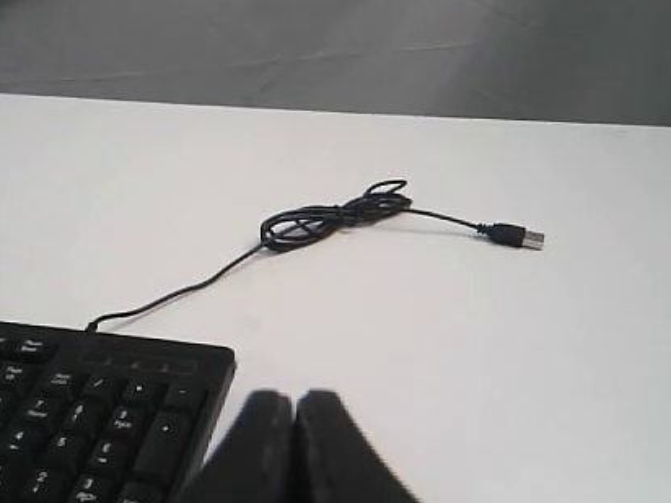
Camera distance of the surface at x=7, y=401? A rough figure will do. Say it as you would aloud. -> thirty-one centimetres
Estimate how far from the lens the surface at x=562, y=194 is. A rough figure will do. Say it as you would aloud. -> fifty-three centimetres
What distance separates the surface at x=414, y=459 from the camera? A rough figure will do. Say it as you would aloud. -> thirty-three centimetres
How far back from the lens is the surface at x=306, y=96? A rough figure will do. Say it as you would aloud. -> ninety-eight centimetres
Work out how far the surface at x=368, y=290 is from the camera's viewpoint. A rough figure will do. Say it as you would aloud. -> forty-three centimetres
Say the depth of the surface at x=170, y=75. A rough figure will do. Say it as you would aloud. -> ninety-seven centimetres
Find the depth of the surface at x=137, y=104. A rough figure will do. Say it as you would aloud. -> sixty-six centimetres
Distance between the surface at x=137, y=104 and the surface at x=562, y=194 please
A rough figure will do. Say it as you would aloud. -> thirty-four centimetres
